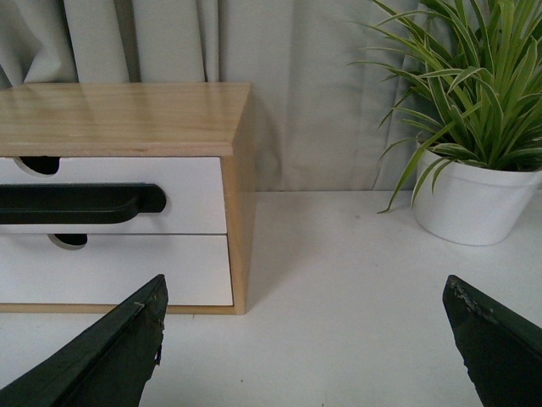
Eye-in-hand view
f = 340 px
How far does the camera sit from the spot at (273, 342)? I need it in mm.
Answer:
360 mm
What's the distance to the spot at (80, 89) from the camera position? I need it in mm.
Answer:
479 mm
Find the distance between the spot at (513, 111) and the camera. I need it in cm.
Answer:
40 cm
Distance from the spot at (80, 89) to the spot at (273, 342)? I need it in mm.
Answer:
434 mm
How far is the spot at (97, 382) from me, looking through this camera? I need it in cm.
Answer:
7 cm
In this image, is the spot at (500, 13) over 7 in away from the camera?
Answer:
yes
